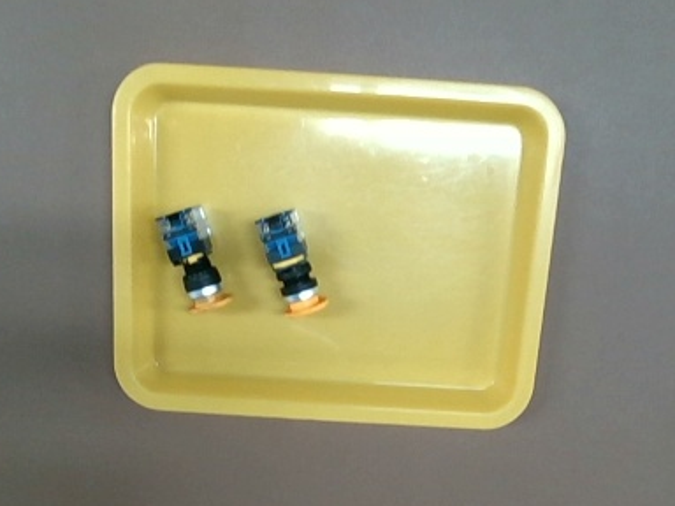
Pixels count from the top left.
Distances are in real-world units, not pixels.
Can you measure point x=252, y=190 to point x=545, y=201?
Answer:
About 22.5cm apart.
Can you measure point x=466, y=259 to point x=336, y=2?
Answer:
About 21.7cm apart.
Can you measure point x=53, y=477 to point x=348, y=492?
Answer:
About 25.6cm apart.
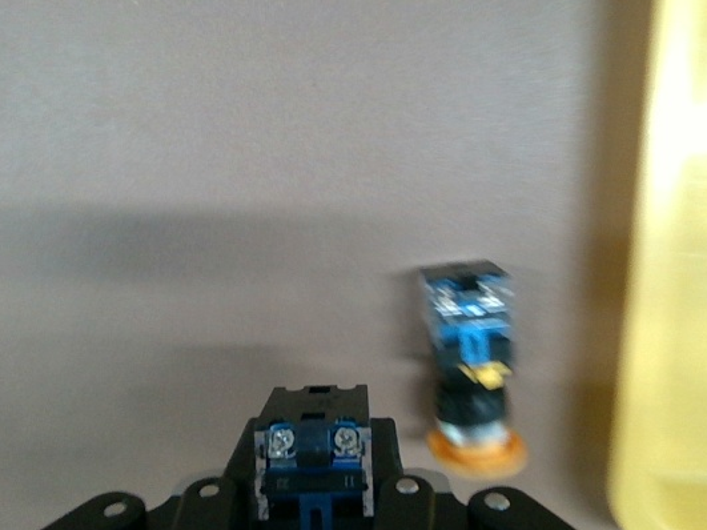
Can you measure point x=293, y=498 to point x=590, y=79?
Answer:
About 18.9cm apart.
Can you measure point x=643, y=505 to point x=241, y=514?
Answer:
About 16.6cm apart.
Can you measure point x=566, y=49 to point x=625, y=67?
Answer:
About 2.4cm apart.
